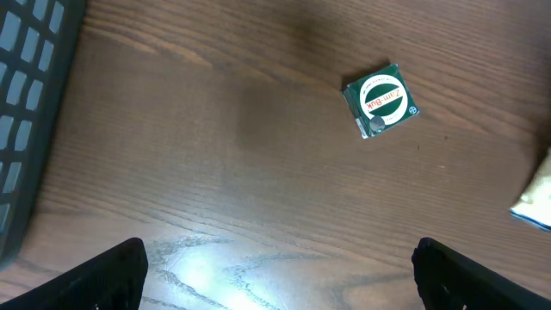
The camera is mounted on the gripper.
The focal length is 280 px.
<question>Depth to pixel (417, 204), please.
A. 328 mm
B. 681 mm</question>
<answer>A.</answer>
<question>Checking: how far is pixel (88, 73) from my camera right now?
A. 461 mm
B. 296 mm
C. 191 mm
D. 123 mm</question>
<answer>B.</answer>
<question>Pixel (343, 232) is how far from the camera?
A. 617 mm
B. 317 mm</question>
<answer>B.</answer>
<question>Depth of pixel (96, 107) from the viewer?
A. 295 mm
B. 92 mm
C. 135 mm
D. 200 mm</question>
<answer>A.</answer>
